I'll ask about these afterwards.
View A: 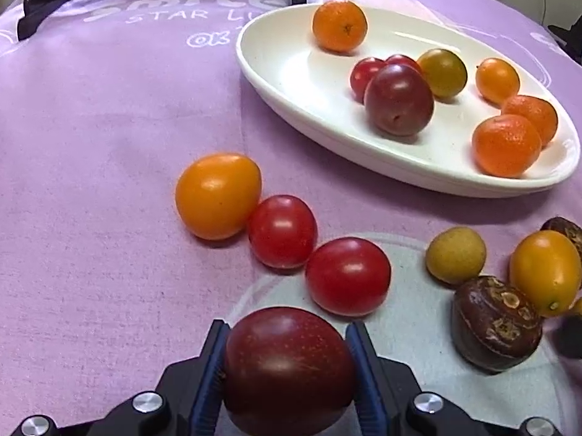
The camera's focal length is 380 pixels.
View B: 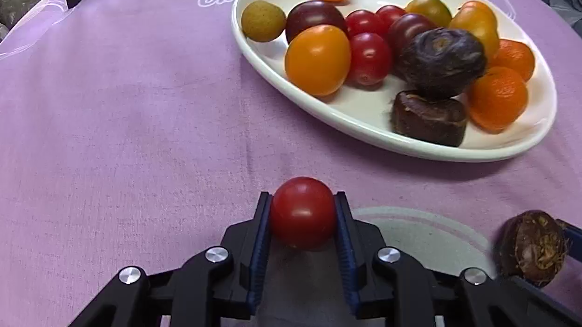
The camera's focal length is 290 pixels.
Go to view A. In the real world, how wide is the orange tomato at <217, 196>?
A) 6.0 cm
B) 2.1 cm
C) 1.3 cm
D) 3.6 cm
D
